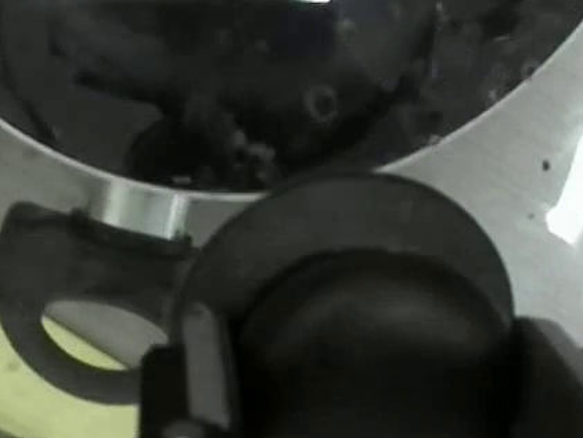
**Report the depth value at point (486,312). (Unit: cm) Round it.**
Around 16 cm

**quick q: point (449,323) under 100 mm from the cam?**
No

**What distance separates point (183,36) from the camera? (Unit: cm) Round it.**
Around 18 cm

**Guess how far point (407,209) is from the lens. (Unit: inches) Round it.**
Around 7 in

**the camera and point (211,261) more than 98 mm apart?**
Yes

